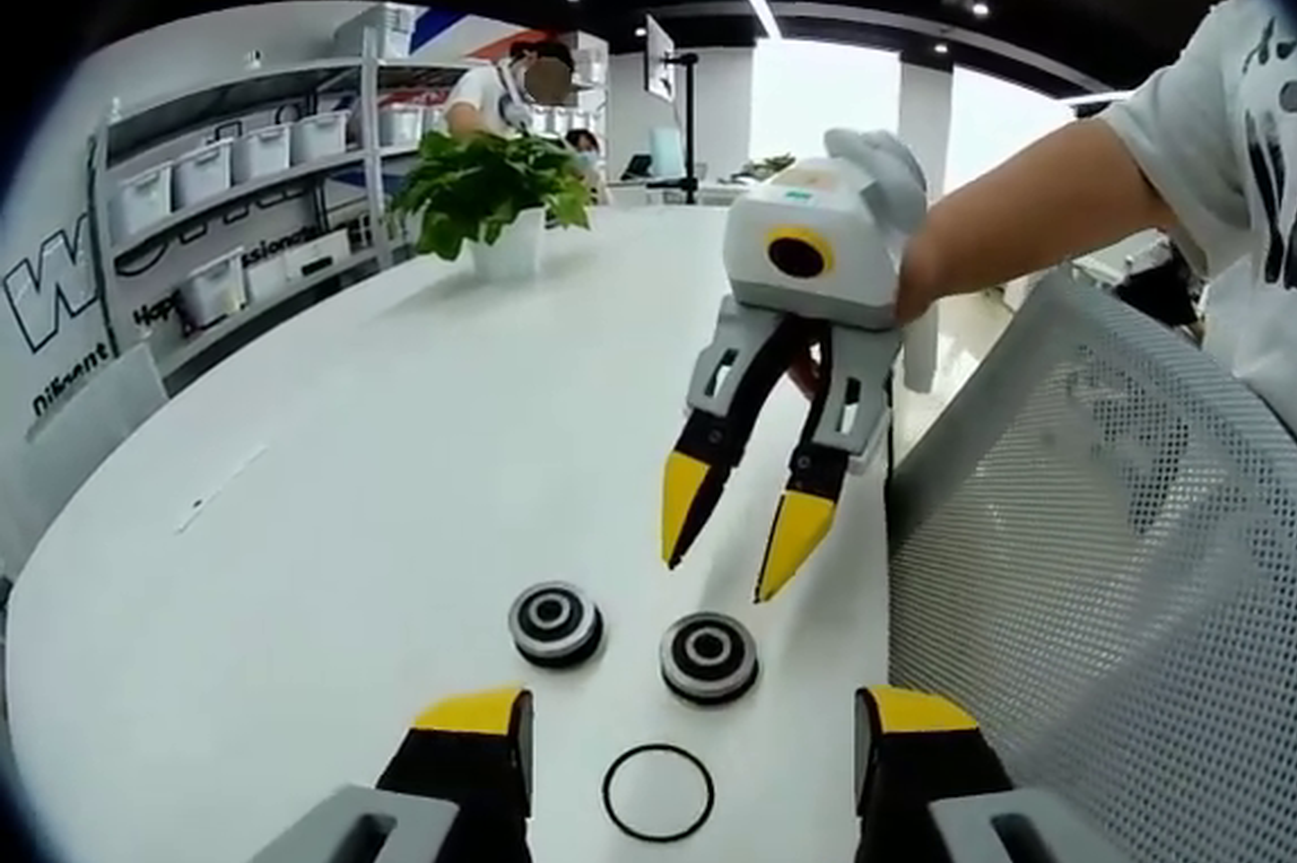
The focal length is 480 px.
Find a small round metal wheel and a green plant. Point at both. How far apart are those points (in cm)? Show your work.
Small round metal wheel: pixel (710, 654), depth ≈ 19.4 cm
Green plant: pixel (468, 186), depth ≈ 58.8 cm
Gap across the image ≈ 66.4 cm
Depth gap = 58.8 − 19.4 = 39.4 cm
Straight-line distance = √(gap across the image² + depth gap²) = √(66.4² + 39.4²) = 77.2 cm
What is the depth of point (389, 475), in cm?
31.1
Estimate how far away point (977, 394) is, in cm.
27.1
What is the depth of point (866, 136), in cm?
15.3
